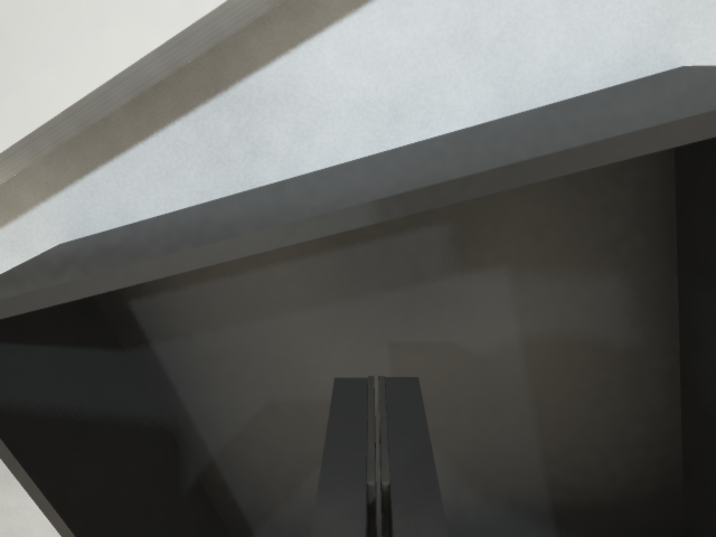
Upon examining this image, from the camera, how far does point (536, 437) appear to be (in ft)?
0.476

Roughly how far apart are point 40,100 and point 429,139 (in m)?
0.086

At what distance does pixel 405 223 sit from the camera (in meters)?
0.120

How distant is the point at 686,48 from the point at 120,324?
0.551ft

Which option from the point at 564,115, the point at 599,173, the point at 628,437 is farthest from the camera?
the point at 628,437

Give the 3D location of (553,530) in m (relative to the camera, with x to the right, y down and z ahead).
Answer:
(0.070, 0.094, 0.161)

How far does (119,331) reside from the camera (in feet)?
0.466

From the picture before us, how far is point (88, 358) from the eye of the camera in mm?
130

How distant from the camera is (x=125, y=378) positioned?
0.467 ft

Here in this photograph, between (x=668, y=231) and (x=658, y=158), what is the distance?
2.0 centimetres

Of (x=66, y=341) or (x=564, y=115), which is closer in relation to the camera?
(x=564, y=115)

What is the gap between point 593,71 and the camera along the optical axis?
104mm

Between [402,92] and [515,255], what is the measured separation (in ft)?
0.170

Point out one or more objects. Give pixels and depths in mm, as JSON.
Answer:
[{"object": "tray", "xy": [457, 298], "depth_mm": 127}]

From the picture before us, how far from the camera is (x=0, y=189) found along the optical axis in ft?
0.424

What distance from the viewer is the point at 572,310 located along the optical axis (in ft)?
0.413

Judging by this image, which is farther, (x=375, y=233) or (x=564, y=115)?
(x=375, y=233)

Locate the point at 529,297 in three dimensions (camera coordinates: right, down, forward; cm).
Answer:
(4.8, 0.8, 12.5)
